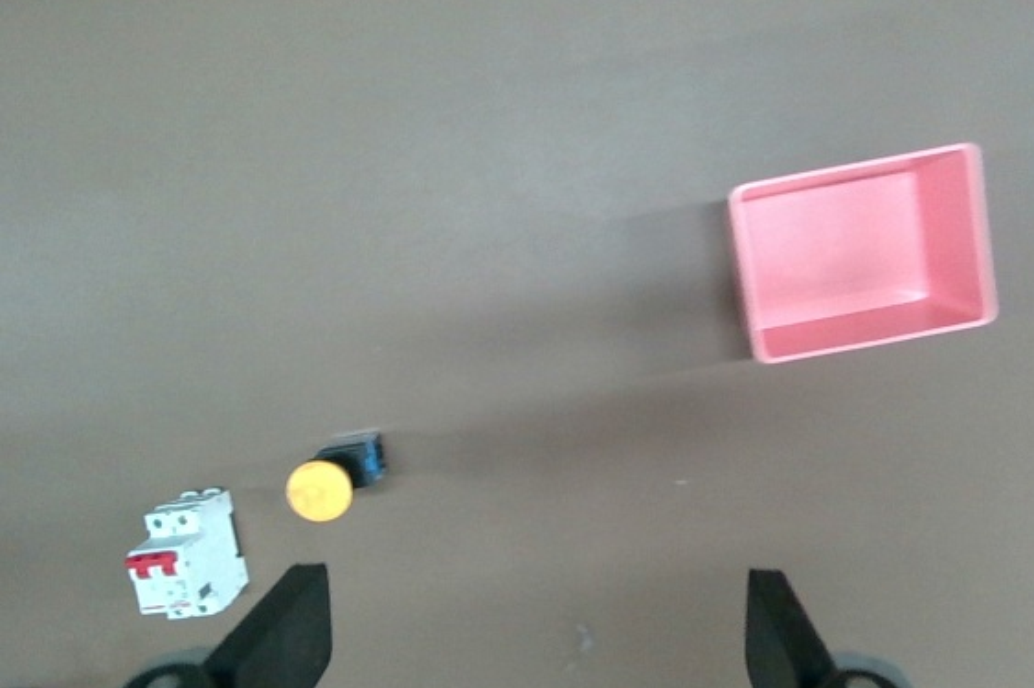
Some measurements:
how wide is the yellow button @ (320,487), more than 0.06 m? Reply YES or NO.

NO

